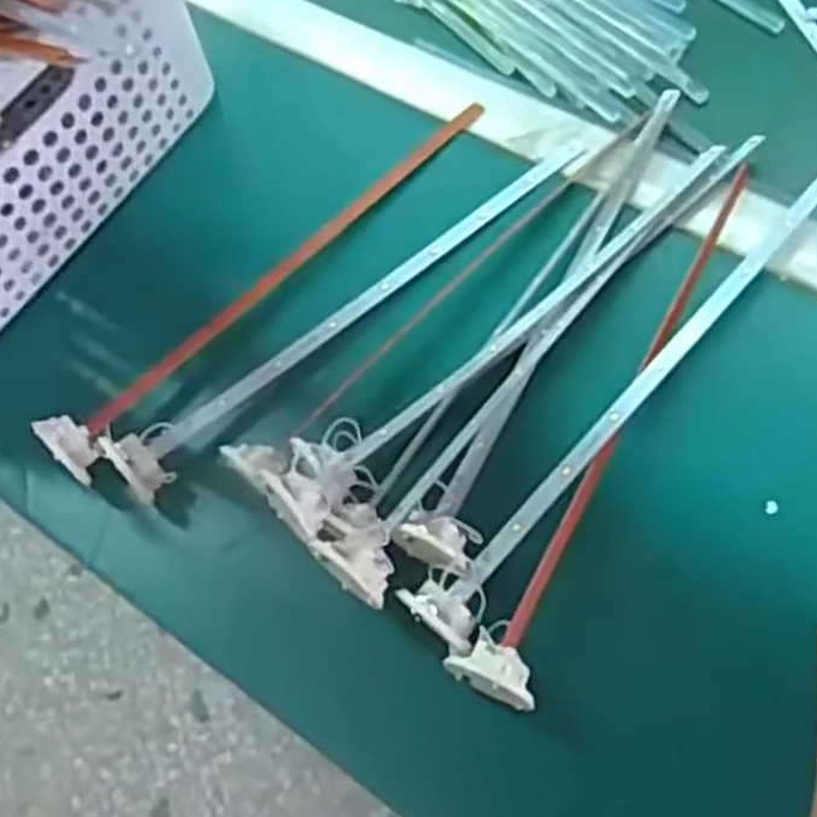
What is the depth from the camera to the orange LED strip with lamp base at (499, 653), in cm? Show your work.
Edges: (741, 165), (519, 712)
Actual span parallel to the image plane ≈ 26.8 cm
Span in pixels = √((741 - 519)² + (712 - 165)²) = 590 px
Focal length ≈ 960 px
Distance = focal length × actual span / span in pixels = 960 × 26.8 / 590 = 43.6 cm
